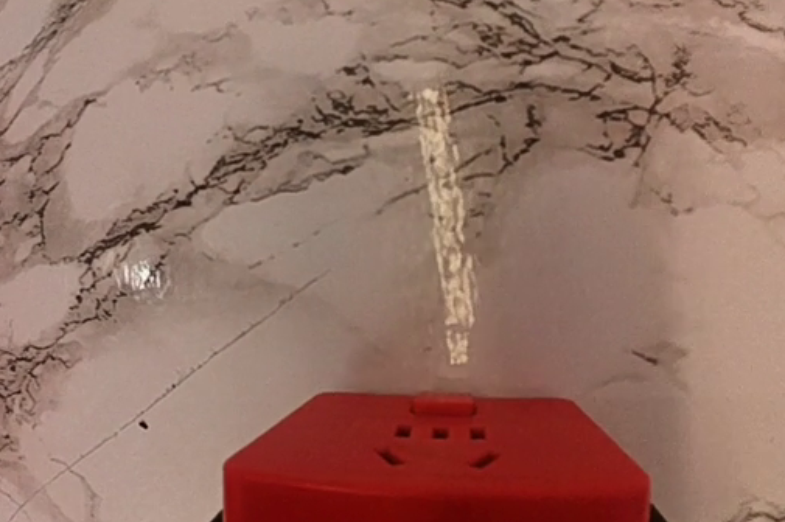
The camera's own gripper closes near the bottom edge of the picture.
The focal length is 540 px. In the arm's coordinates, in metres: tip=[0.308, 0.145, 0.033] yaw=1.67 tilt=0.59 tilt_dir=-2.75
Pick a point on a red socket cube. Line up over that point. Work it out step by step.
Red socket cube: at (434, 496)
Spot straight below the gripper: (412, 515)
Offset right in the picture ~ 0.009 m
Offset up in the picture ~ 0.017 m
Picture right, in the arm's axes = (cos(yaw), sin(yaw)) = (cos(1.67), sin(1.67)) = (-0.099, 0.995)
Picture up, in the arm's axes = (-sin(yaw), cos(yaw)) = (-0.995, -0.099)
Move = offset right * picture right + offset up * picture up = 0.009 * (-0.099, 0.995) + 0.017 * (-0.995, -0.099) = (-0.018, 0.007) m
New position = tip + move = (0.308, 0.145) + (-0.018, 0.007) = (0.290, 0.152) m
Length of the move = sqrt((-0.018)**2 + 0.007**2) = 0.019 m
Lined up already (within 0.02 m)? 0.019 < 0.02, so yes
